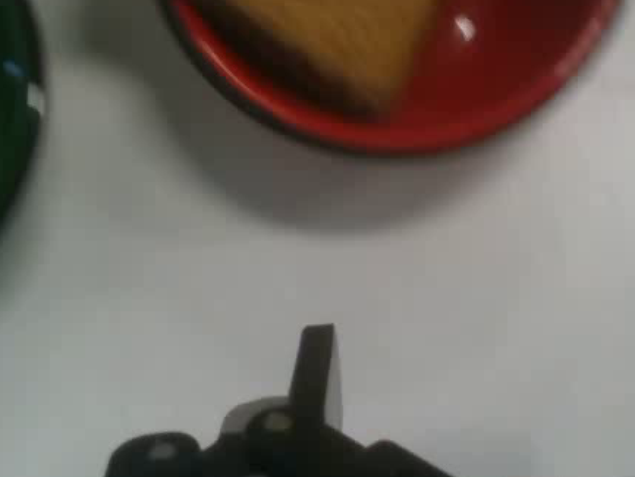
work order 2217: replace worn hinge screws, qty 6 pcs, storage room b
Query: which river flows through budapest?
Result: the danube flows through budapest.
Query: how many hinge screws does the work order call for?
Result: 6 pcs
Query: What's the camera's distance to the surface at [480, 292], in millimetres? Answer in a sentence.
Result: I'd say 319 mm.
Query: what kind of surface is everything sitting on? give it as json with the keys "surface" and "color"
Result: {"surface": "smooth flat surface", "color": "white"}
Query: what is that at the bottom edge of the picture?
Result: it's part of a dark gripper, with a finger pointing up into the view.
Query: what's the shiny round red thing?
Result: a red dish
Query: Find the distance between the red plate located at [541, 31] and the camera. Measure in millimetres. Tell me briefly.
Result: Depth: 304 mm.
